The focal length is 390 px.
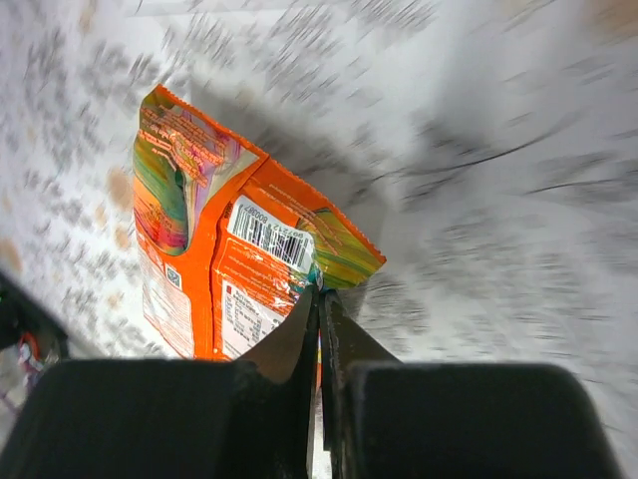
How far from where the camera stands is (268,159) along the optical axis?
0.149 metres

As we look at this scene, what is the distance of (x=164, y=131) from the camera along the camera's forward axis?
6.51 inches

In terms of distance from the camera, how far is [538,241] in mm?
133

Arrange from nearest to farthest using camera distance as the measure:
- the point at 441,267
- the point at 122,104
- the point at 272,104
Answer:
the point at 441,267
the point at 272,104
the point at 122,104

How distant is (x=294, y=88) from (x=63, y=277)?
317mm

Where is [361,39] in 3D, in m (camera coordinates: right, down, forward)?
(0.015, -0.077, 0.145)

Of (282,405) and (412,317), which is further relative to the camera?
(412,317)

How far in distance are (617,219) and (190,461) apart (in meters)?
0.137

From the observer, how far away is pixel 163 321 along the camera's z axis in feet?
0.722

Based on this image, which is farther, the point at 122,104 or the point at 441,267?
the point at 122,104

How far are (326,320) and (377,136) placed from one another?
82 millimetres

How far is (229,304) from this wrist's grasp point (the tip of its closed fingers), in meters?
0.047

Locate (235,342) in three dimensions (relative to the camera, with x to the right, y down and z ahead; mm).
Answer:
(-41, 46, 183)

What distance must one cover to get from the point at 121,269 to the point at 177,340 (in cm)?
11.1

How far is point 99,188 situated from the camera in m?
0.279

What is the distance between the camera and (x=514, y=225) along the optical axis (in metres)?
0.135

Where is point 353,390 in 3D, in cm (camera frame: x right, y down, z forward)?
(0.3, 1.3, 3.4)

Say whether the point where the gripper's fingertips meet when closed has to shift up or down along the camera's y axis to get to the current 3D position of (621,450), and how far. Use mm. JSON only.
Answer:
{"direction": "down", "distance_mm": 55}

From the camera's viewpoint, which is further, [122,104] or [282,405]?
[122,104]

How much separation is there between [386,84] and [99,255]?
27.0 centimetres

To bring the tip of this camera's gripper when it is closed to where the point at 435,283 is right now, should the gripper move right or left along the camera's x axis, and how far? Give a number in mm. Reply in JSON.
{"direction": "right", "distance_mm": 47}

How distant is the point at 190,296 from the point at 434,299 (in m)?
0.113

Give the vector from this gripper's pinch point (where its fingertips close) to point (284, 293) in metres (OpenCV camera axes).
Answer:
(-0.014, 0.001, 0.001)

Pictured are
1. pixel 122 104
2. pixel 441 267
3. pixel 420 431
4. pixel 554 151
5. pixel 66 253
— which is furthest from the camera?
pixel 66 253

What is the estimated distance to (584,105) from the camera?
0.377ft

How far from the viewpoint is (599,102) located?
113 millimetres

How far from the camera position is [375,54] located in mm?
144
